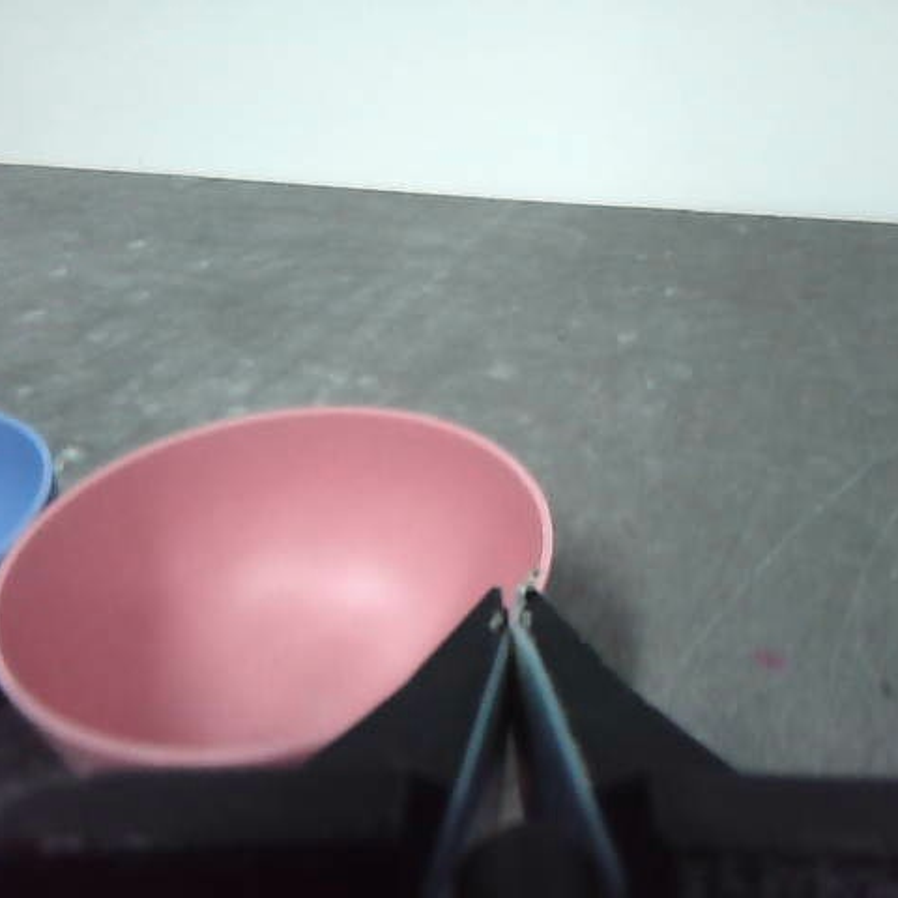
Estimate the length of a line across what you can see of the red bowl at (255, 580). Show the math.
Real size ≈ 14.3 cm
Edge pixels: (44, 733), (456, 424)
Size in the image = √((456 − 44)² + (733 − 424)²) = 515 px
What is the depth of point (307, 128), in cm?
79.3
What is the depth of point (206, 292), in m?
0.585
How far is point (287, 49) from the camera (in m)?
0.760
